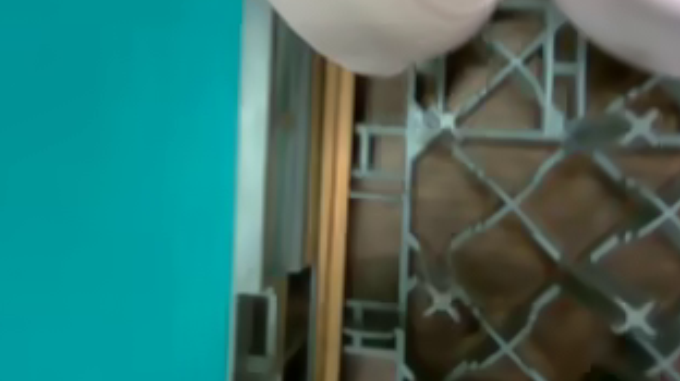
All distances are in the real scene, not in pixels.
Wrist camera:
- Please compute the straight-line distance between pixel (576, 371) and pixel (606, 164). Roughly is fine.
- About 0.08 m
- Say which is nearer to the lens: pixel (280, 305) or pixel (96, 205).
- Pixel (280, 305)
- Any idea how far pixel (280, 305) is from pixel (646, 153)? Roughly is fine.
- About 0.15 m
- How far does pixel (576, 371) lie from the point of view of this shot? Roughly is fine.
- About 0.30 m
- Camera-to-pixel (369, 175) range? Roughly is fine.
- About 0.29 m
